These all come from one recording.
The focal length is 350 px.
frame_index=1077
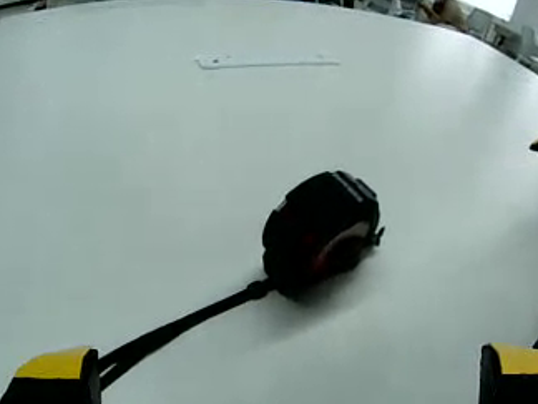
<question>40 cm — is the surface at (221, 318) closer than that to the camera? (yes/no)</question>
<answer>Yes.</answer>
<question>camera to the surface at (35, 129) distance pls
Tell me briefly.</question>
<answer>About 35.5 cm from the camera.</answer>
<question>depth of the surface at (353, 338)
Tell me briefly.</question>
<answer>About 23.8 cm.</answer>
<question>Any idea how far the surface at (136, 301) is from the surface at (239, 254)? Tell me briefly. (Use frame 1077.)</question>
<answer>The distance is about 9.1 cm.</answer>
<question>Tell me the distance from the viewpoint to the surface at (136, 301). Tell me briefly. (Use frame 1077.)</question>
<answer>23.4 cm or so.</answer>
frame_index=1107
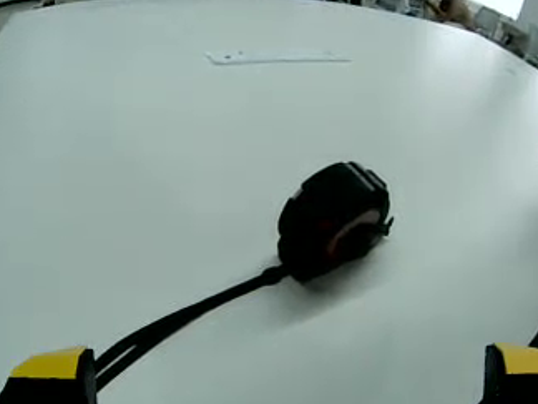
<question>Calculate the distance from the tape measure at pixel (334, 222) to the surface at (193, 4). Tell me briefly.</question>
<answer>85.1 cm or so.</answer>
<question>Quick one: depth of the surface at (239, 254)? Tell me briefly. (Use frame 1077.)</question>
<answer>Approximately 28.2 cm.</answer>
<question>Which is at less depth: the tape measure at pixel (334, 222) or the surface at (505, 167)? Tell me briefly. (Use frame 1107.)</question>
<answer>The tape measure at pixel (334, 222), it seems.</answer>
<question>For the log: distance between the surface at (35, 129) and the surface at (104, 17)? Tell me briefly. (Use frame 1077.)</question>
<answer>Roughly 51.1 cm.</answer>
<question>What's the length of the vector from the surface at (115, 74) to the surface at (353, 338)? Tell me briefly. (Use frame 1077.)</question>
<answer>Estimated: 48.3 cm.</answer>
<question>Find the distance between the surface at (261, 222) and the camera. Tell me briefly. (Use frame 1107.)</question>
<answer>Roughly 31.0 cm from the viewpoint.</answer>
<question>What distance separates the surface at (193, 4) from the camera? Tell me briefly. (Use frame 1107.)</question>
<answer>83.5 cm from the camera.</answer>
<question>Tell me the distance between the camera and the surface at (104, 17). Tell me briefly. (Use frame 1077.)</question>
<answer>Close to 70.3 cm.</answer>
